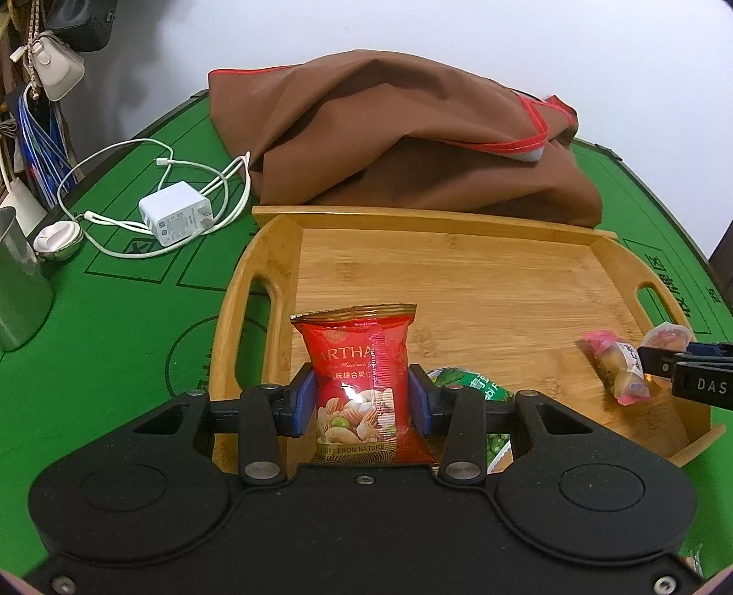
between the bamboo tray @ (458, 220) and the red nut packet @ (360, 366) which is further from camera
Return JSON. -> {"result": "bamboo tray"}
What's the spatial distance between the red nut packet @ (360, 366) and the point at (508, 424) in centimetres? Return JSON. -> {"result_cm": 6}
From the camera, how far is the point at (233, 527) in centimetres? Return JSON. -> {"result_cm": 4}
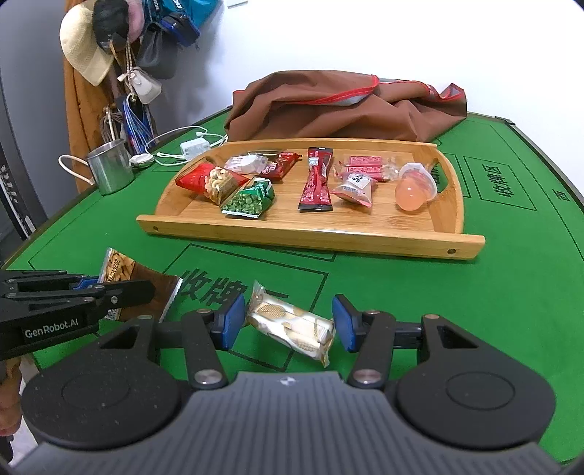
between the white wafer packet @ (292, 325) and the wooden tray @ (310, 241) which is further from camera
Return JSON. -> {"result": "wooden tray"}
What's the spatial distance between the point at (92, 425) and the white wafer packet @ (292, 325) in centimetres? Return JSON. -> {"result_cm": 11}
From the camera, how far is the point at (431, 155) in centimetres? Return JSON. -> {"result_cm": 33}
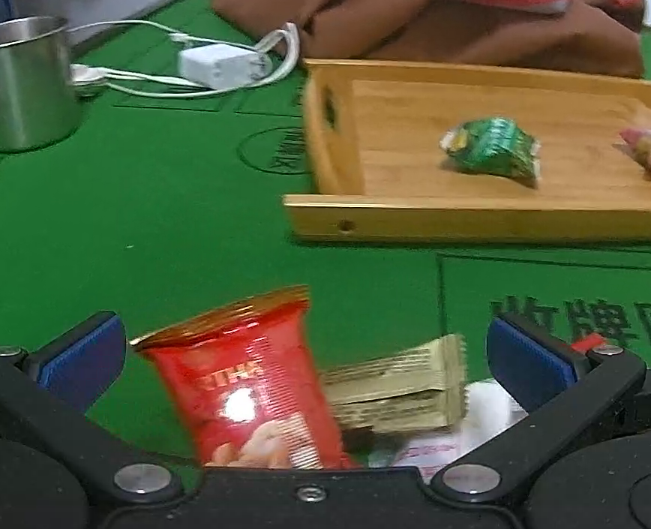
between the red snack bag @ (254, 383) and the beige packet @ (404, 383) which is further from camera
Return JSON. -> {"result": "beige packet"}
What's the spatial distance between the beige packet @ (404, 383) and the steel mug @ (21, 82) in centimetres? Return JSON. -> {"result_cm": 34}
From the camera, how far is the steel mug @ (21, 82) in centimetres? Return JSON. -> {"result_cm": 35}
